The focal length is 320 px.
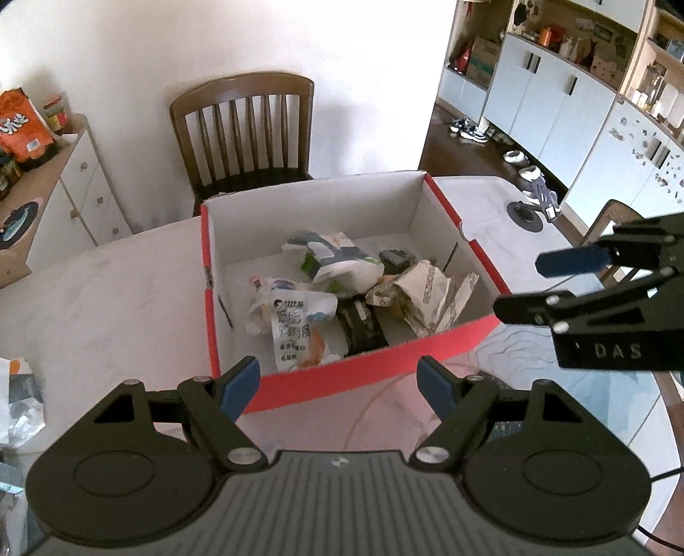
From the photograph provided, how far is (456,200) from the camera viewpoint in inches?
20.74

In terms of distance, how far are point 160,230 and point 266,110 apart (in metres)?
0.662

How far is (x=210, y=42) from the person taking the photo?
0.669 m

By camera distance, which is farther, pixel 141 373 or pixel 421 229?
pixel 421 229

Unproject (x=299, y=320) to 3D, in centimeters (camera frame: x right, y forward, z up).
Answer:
(-3.9, 30.9, -3.5)

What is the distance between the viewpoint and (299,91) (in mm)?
847

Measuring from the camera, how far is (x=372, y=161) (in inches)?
52.24

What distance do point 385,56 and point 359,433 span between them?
1.165 meters

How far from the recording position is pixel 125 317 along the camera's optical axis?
34.6 cm

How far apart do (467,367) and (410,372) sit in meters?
0.073

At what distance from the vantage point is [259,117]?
0.911 m

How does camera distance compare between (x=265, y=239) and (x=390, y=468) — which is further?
(x=265, y=239)

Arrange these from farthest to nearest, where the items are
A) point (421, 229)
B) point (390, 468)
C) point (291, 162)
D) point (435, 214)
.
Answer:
point (291, 162) → point (421, 229) → point (435, 214) → point (390, 468)

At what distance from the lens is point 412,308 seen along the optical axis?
0.301 metres

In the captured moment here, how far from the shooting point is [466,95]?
2.264 metres

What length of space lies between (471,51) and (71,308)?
3010mm

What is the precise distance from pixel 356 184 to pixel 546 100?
2192mm

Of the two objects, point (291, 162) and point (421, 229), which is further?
point (291, 162)

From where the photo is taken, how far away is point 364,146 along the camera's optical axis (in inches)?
48.80

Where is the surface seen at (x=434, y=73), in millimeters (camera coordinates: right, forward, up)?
(388, 1051, 863)

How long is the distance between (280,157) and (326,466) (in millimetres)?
1128

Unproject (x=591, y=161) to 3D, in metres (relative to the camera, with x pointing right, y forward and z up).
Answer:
(1.612, 1.447, 0.793)

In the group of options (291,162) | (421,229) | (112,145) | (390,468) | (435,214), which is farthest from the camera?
(291,162)
